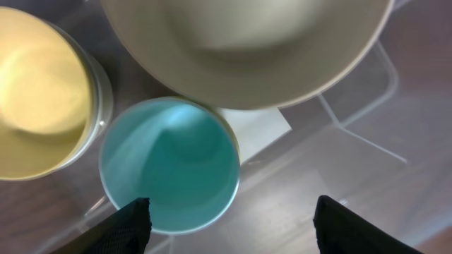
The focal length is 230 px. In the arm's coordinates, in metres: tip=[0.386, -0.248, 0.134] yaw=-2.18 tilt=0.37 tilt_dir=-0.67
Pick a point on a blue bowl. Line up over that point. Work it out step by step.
Blue bowl: at (192, 166)
Going straight down, the gripper lands at: (223, 156)
Gap right in the image ≈ -0.027 m
Gap up in the image ≈ -0.009 m
Image right, in the arm's axes = (cos(yaw), sin(yaw)) = (cos(-2.18), sin(-2.18)) = (-0.572, -0.820)
Image up, in the arm's axes = (-sin(yaw), cos(yaw)) = (0.820, -0.572)
Move = gap right × image right + gap up × image up = -0.027 × (-0.572, -0.820) + (-0.009) × (0.820, -0.572) = (0.008, 0.027) m
Target = tip + move = (0.386, -0.248) + (0.008, 0.027) = (0.394, -0.221) m
Distance to move = √(0.008² + 0.027²) = 0.028 m
Lined up to begin with (within 0.02 m)? 0.028 ≥ 0.02, so no
